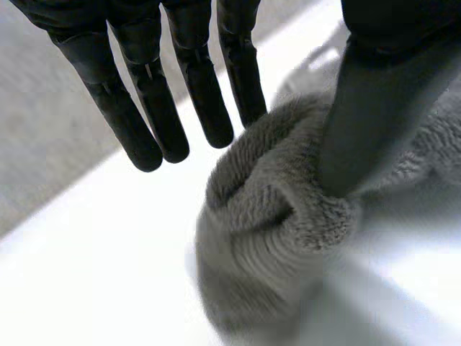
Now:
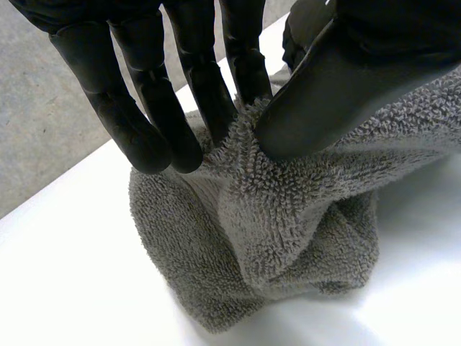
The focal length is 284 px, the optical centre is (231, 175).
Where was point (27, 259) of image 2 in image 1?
[49, 255]
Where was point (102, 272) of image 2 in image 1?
[115, 276]
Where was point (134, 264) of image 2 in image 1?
[148, 271]
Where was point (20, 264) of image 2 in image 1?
[42, 261]
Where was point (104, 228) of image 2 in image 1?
[122, 227]
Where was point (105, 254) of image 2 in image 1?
[120, 256]
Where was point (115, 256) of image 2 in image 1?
[130, 259]
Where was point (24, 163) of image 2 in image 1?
[55, 158]
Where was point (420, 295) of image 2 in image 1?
out of view
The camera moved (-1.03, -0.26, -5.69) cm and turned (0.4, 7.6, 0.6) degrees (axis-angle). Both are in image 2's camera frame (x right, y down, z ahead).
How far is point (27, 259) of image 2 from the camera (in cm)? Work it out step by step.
Match in image 1: (49, 255)
Lens distortion: small
With the camera's turn undone = (49, 255) rotated by (-0.4, -7.6, -0.6) degrees = (-9, 268)
Parallax in x = -9 - 27 = -36 px
Pixels from centre = -9 - 231 = -240 px
Depth = (focal length * move right - pixels from centre * move ahead) / parallax = (284 * (-1.03) - (-240) * (-5.69)) / (-36) = (-292.52 - 1365.6) / (-36) = -1658.12 / (-36) = 46.1 cm
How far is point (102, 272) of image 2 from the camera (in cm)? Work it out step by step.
Match in image 1: (115, 276)
Lens distortion: small
With the camera's turn undone = (115, 276) rotated by (-0.4, -7.6, -0.6) degrees = (69, 287)
Parallax in x = 69 - 102 = -33 px
Pixels from centre = 69 - 231 = -162 px
Depth = (focal length * move right - pixels from centre * move ahead) / parallax = (284 * (-1.03) - (-162) * (-5.69)) / (-33) = (-292.52 - 921.78) / (-33) = -1214.3 / (-33) = 36.8 cm
